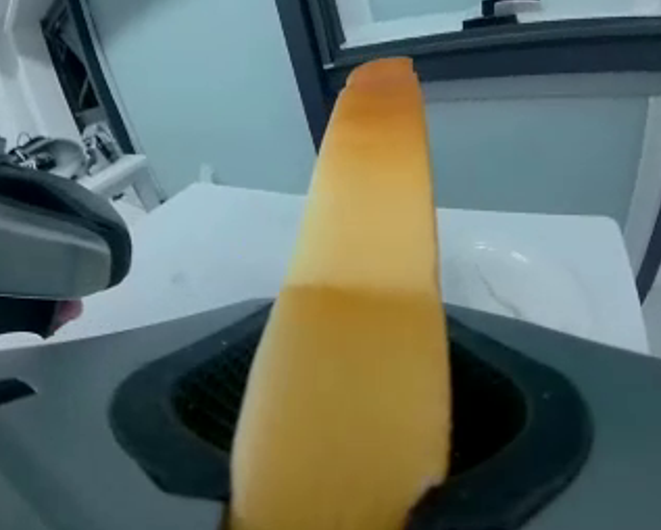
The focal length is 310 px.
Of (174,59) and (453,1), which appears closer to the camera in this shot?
(453,1)

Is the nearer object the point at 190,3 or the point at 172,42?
the point at 190,3

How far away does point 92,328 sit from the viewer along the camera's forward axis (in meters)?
0.395

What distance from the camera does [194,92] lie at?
114.4cm

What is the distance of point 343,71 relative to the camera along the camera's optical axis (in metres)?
0.673

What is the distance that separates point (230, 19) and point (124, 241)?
1.054m

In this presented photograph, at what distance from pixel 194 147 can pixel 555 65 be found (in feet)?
4.942

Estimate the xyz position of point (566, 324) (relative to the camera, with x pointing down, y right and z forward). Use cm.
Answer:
(6.5, 20.2, 24.8)

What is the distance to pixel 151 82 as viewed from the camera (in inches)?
50.52

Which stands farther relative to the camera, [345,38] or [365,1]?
[345,38]

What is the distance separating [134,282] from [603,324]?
0.562 meters

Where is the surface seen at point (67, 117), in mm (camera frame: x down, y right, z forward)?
(-1067, -2317, 2090)

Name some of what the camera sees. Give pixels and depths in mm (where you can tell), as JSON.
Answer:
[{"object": "plate", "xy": [524, 272], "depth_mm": 303}, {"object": "bread", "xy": [357, 314]}]

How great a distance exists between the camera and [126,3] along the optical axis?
99.9 cm

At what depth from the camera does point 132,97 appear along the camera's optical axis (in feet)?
4.899

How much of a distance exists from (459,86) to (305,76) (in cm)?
40.0

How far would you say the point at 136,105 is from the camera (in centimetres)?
151.8

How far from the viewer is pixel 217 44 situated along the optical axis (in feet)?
2.936
